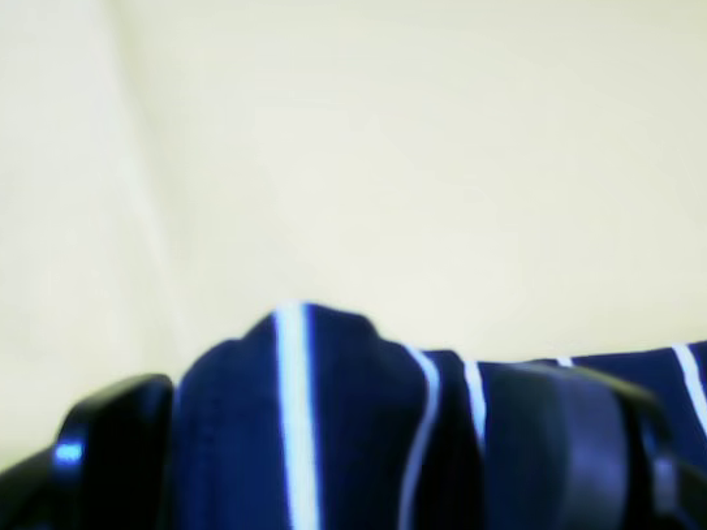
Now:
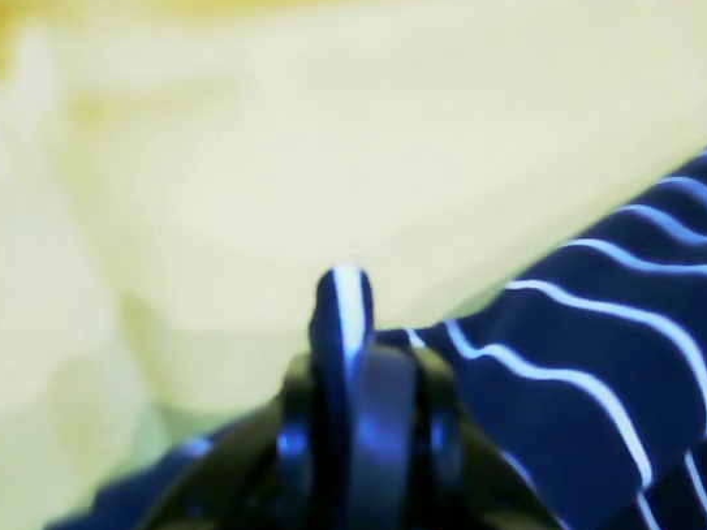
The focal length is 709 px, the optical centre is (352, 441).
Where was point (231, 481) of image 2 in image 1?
on the gripper
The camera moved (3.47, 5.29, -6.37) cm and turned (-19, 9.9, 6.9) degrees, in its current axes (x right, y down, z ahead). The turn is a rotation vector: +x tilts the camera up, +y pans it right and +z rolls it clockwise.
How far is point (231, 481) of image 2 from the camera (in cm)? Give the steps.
Same point in image 1: it moves with the camera, so can't triangulate
Estimated depth: about 9.5 cm
